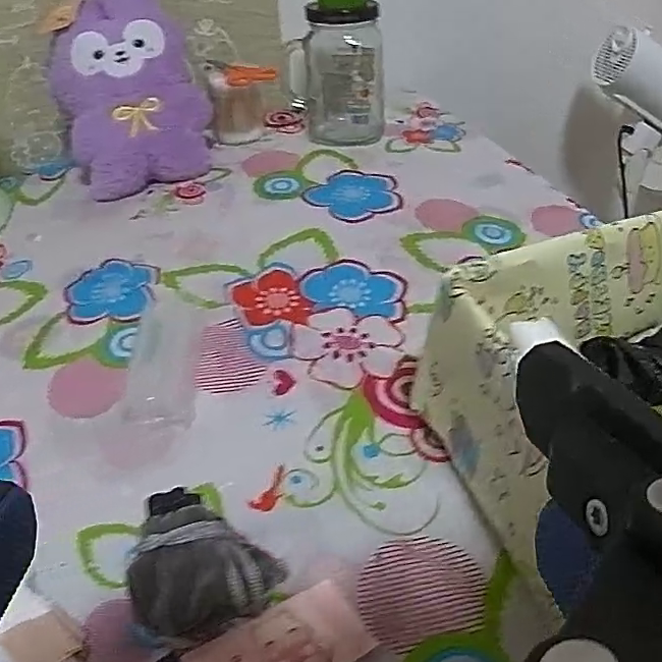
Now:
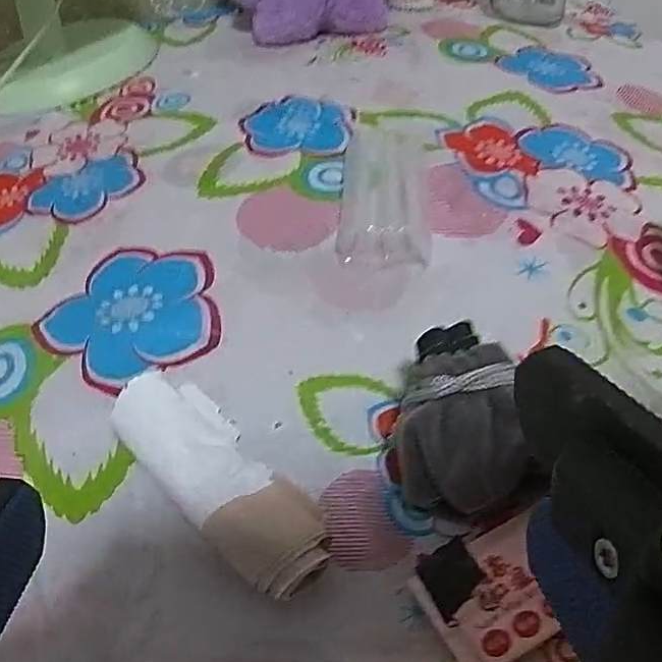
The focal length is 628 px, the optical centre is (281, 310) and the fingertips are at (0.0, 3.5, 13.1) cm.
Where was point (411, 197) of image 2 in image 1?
[183, 362]
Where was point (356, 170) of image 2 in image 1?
[145, 339]
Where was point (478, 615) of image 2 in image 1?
out of view
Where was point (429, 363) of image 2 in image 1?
[153, 521]
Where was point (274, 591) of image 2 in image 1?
out of view
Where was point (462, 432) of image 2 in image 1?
[167, 576]
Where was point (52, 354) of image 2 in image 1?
out of view
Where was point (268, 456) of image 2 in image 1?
[51, 589]
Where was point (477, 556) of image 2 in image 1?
out of view
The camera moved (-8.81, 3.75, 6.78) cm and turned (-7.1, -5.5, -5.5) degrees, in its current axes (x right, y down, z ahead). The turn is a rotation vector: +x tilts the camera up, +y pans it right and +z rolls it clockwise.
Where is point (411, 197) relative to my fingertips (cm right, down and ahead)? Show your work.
Match in image 1: (183, 362)
Lens distortion: small
Corrected for the turn = (183, 362) rotated by (7.1, 5.5, 5.5) degrees = (243, 277)
Parallax in x = 243 - 411 = -168 px
Pixels from centre = 243 - 281 = -38 px
Depth = (focal length · move right - pixels from centre · move ahead) / parallax = (628 · (-8.81) - (-38) · 6.78) / (-168) = (-5532.68 - (-257.64)) / (-168) = -5275.04 / (-168) = 31.4 cm
Right of the camera ≈ 6.7 cm
Down from the camera ≈ -5.8 cm
From the fingertips = (right, down, depth) - fingertips = (6.7, -5.8, 31.4) - (0.0, 3.5, 13.1) = (6.7, -9.3, 18.3) cm
Between the fingers? no
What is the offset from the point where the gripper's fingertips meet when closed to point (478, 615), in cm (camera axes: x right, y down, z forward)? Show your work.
Match in image 1: out of view, so can't triangulate
Depth by eye ≈ 16.3 cm
Right of the camera ≈ 5.8 cm
Down from the camera ≈ 9.0 cm
From the fingertips = (right, down, depth) - fingertips = (5.8, 9.0, 16.3) - (0.0, 3.5, 13.1) = (5.8, 5.5, 3.2) cm
Between the fingers? no
